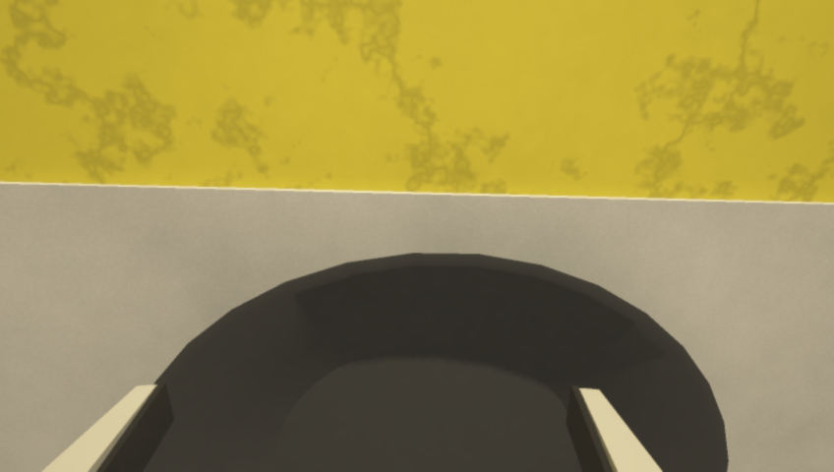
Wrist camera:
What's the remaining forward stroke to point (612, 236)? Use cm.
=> about 4.9 cm
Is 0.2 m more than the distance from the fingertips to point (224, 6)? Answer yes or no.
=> yes
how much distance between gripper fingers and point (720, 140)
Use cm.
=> about 10.7 cm
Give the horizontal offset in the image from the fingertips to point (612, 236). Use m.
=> right 0.061 m
